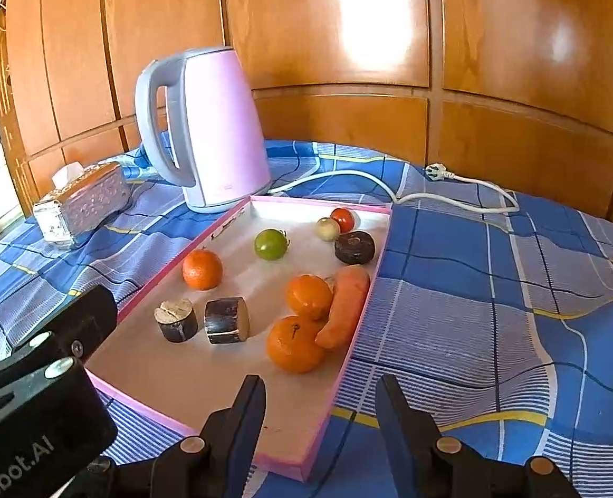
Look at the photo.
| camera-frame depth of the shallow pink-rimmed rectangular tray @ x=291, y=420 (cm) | 18.0 |
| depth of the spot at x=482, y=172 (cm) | 50.6 |
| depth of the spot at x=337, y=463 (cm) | 15.6 |
